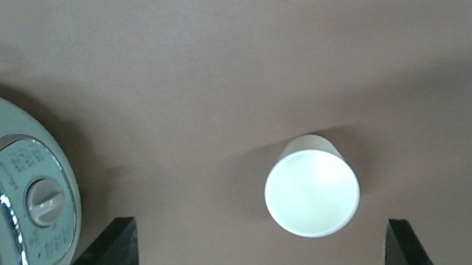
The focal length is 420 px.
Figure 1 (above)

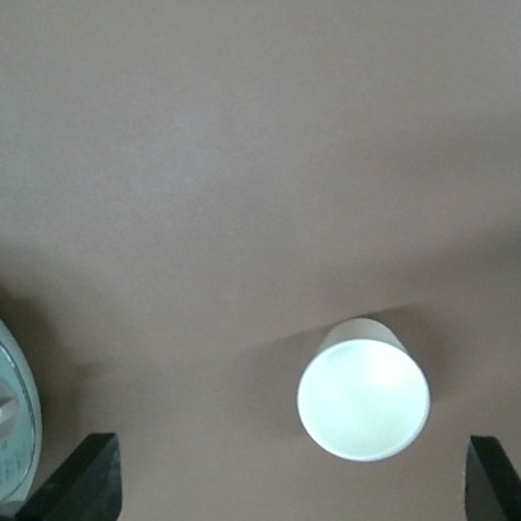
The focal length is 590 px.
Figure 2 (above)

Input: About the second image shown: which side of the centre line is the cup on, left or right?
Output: Right
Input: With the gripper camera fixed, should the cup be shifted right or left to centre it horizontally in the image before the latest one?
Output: Left
